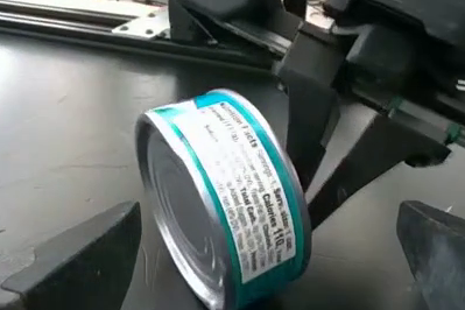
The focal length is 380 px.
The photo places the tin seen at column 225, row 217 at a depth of 115 mm.
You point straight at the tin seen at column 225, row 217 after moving 14 mm left and 3 mm down.
